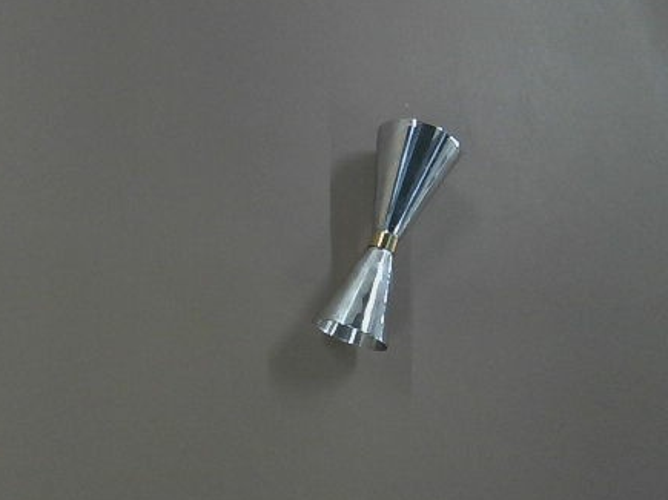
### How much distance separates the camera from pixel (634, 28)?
approx. 49.4cm

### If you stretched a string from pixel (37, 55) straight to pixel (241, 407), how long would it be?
approx. 21.6cm

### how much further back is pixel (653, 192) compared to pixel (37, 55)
approx. 8.9cm

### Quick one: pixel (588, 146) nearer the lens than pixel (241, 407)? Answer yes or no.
no

